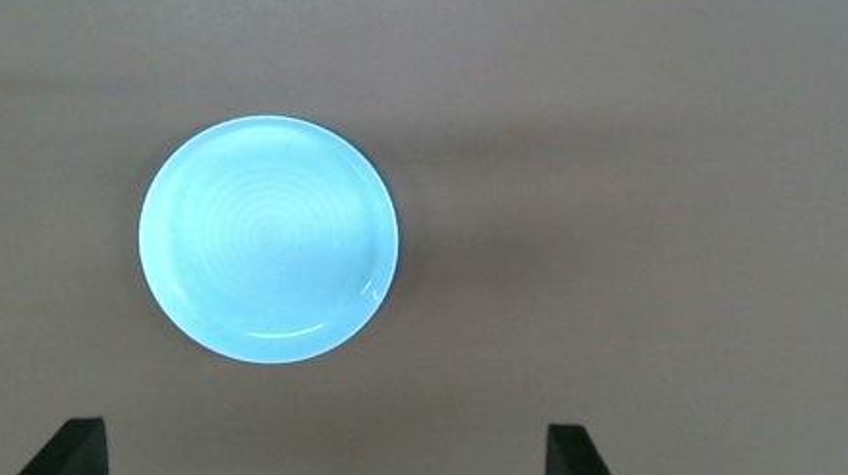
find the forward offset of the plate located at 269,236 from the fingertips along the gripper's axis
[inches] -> About 15.3 inches along the axis.
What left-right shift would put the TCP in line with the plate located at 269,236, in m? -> Something like 0.070 meters left.
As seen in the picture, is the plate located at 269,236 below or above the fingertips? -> The plate located at 269,236 appears above the fingertips in the picture.
